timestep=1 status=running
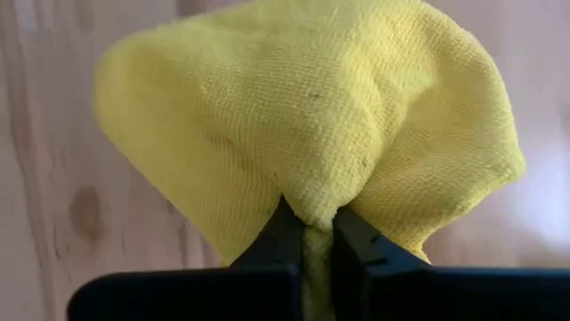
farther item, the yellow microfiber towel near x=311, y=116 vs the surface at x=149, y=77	the surface at x=149, y=77
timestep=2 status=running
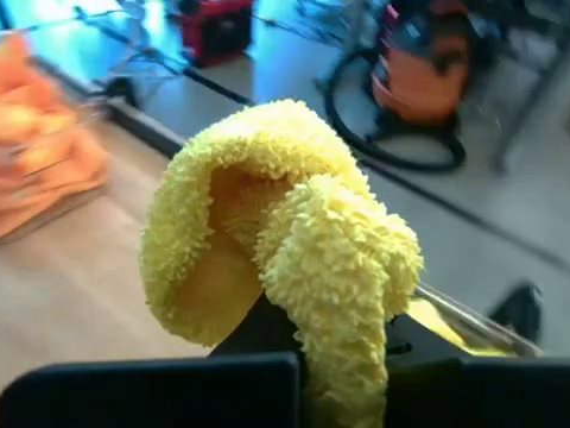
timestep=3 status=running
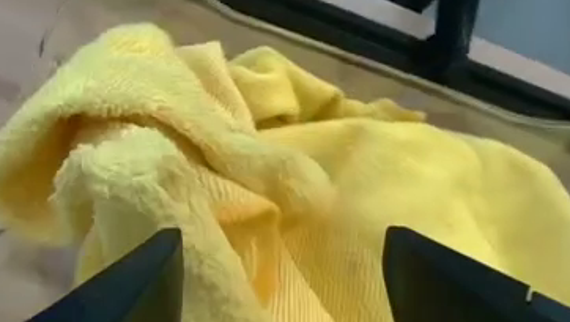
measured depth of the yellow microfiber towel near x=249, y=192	7.3in
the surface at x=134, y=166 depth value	6.4in
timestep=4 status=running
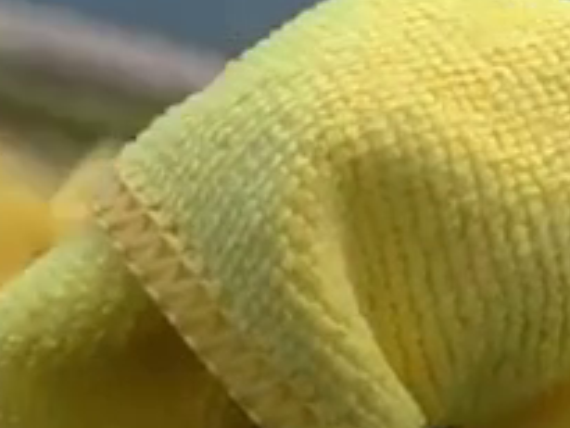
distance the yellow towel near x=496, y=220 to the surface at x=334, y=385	0.9in
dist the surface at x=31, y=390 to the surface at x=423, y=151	1.9in
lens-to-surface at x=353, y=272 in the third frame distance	8.3in
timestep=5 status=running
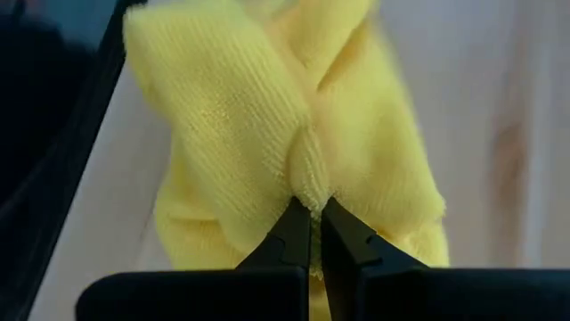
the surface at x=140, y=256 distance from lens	6.0in
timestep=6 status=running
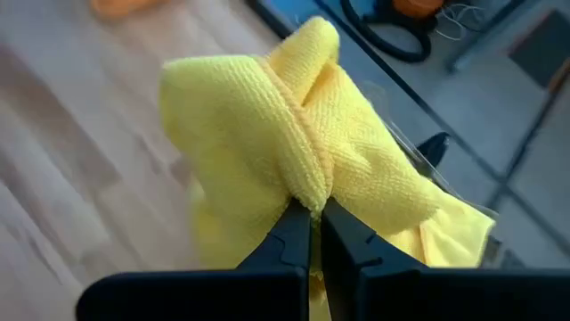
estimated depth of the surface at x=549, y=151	80.5in
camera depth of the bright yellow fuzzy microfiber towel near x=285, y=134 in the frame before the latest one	3.9in
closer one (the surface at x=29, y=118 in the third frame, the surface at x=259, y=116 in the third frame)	the surface at x=29, y=118 in the third frame
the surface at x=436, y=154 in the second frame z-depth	82.6in
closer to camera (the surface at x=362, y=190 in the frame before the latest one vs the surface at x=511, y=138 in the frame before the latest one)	the surface at x=362, y=190 in the frame before the latest one
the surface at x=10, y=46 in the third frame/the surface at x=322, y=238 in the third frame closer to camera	the surface at x=322, y=238 in the third frame
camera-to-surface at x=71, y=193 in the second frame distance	17.1in
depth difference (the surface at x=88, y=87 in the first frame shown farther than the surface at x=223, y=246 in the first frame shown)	2.2in
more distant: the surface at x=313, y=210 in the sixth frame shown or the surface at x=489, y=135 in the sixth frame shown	the surface at x=489, y=135 in the sixth frame shown
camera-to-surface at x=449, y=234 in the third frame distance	8.6in
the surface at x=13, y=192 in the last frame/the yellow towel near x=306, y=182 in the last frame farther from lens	the surface at x=13, y=192 in the last frame
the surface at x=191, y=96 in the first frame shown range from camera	4.1in
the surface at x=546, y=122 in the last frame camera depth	85.4in
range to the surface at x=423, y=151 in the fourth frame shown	3.6in
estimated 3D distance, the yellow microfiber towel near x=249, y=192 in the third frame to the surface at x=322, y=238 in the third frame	1.7in
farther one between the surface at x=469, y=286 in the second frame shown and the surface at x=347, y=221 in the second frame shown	the surface at x=469, y=286 in the second frame shown
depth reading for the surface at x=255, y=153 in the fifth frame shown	4.1in
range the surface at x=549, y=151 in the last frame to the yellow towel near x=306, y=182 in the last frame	105.9in
